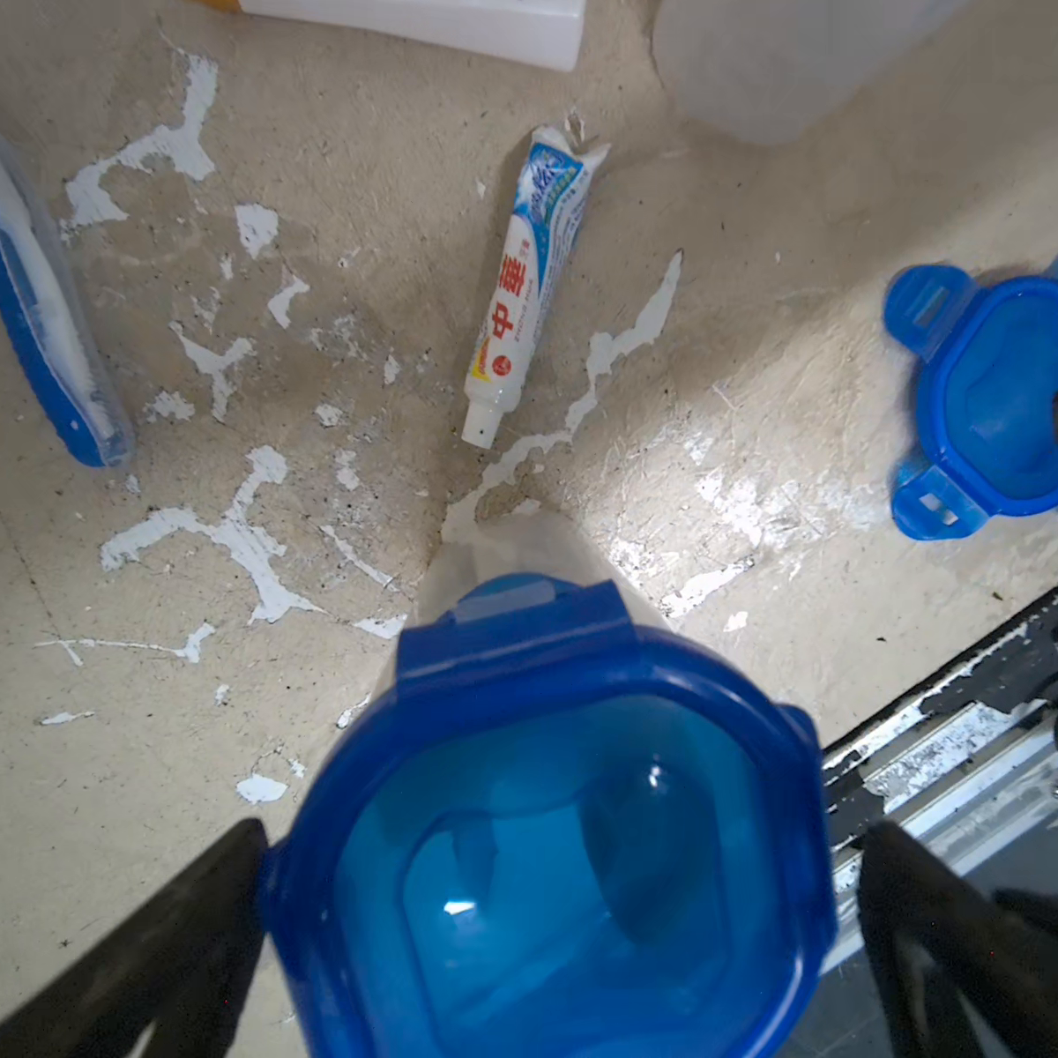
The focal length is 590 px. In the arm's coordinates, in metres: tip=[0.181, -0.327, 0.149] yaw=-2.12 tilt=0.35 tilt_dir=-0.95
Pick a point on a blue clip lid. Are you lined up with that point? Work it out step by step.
Blue clip lid: pixel (558, 824)
Going straight down, the gripper lands at: (568, 858)
Error right in the image ≈ -0.002 m
Error up in the image ≈ 0.011 m
Image right, in the arm's axes = (cos(yaw), sin(yaw)) = (cos(-2.12), sin(-2.12)) = (-0.522, -0.853)
Image up, in the arm's axes = (-sin(yaw), cos(yaw)) = (0.853, -0.522)
Move = error right × image right + error up × image up = -0.002 × (-0.522, -0.853) + 0.011 × (0.853, -0.522) = (0.010, -0.004) m
Goal = tip + move = (0.181, -0.327) + (0.010, -0.004) = (0.191, -0.331) m
Length of the move = √(0.010² + (-0.004)²) = 0.011 m
Lined up (within 0.02 m)? 0.011 < 0.02, so yes
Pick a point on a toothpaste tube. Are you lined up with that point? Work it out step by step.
Toothpaste tube: pixel (525, 293)
Going straight down, the gripper lands at: (568, 858)
Error right in the image ≈ 0.004 m
Error up in the image ≈ 0.104 m
Image right, in the arm's axes = (cos(yaw), sin(yaw)) = (cos(-2.12), sin(-2.12)) = (-0.522, -0.853)
Image up, in the arm's axes = (-sin(yaw), cos(yaw)) = (0.853, -0.522)
Move = error right × image right + error up × image up = 0.004 × (-0.522, -0.853) + 0.104 × (0.853, -0.522) = (0.087, -0.058) m
Goal = tip + move = (0.181, -0.327) + (0.087, -0.058) = (0.268, -0.385) m
Length of the move = √(0.087² + (-0.058)²) = 0.105 m
Lined up (within 0.02 m)? 0.105 ≥ 0.02, so no
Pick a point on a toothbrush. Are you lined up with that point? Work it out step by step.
Toothbrush: pixel (11, 273)
Going straight down, the gripper lands at: (568, 858)
Error right in the image ≈ -0.149 m
Error up in the image ≈ 0.107 m
Image right, in the arm's axes = (cos(yaw), sin(yaw)) = (cos(-2.12), sin(-2.12)) = (-0.522, -0.853)
Image up, in the arm's axes = (-sin(yaw), cos(yaw)) = (0.853, -0.522)
Move = error right × image right + error up × image up = -0.149 × (-0.522, -0.853) + 0.107 × (0.853, -0.522) = (0.169, 0.071) m
Goal = tip + move = (0.181, -0.327) + (0.169, 0.071) = (0.350, -0.256) m
Length of the move = √(0.169² + 0.071²) = 0.183 m
Lined up (within 0.02 m)? 0.183 ≥ 0.02, so no
